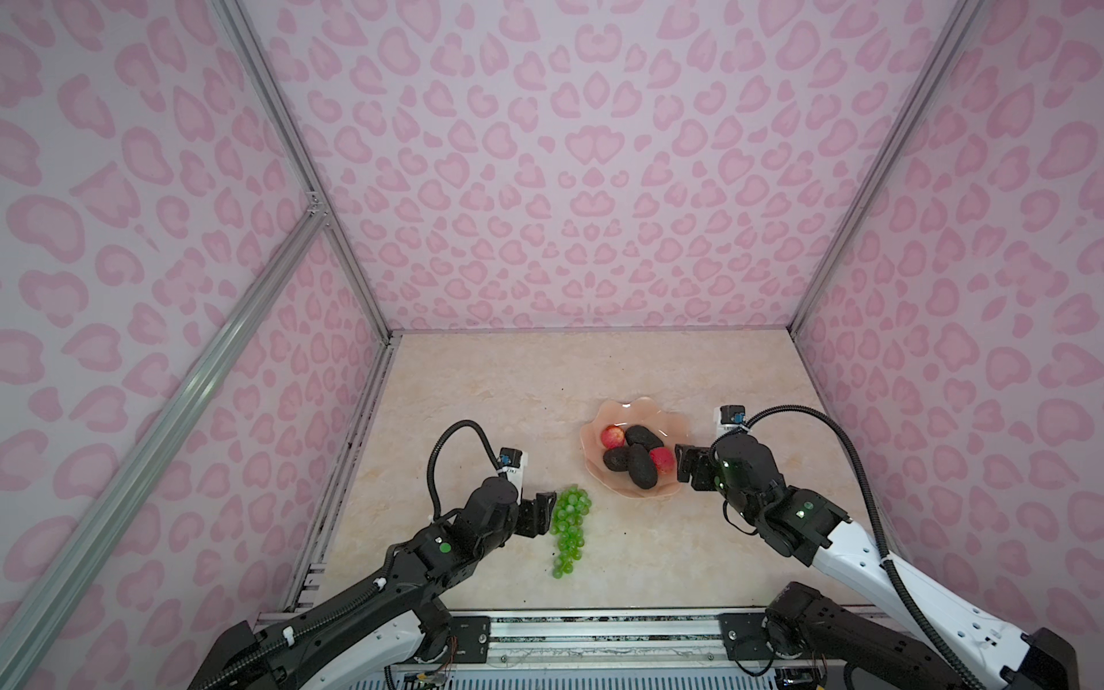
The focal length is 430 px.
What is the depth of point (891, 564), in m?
0.48
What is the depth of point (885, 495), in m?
0.94
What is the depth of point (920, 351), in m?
0.85
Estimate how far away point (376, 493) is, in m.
0.94
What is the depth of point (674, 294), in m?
1.18
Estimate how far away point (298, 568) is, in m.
0.88
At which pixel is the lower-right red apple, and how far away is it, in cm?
(664, 461), 90.0 cm
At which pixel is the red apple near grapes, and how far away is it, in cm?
(612, 436), 94.6 cm
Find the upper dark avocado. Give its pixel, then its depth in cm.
(616, 459), 91.6 cm
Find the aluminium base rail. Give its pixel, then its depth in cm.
(699, 639), 75.8 cm
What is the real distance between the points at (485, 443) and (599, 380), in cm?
49.4
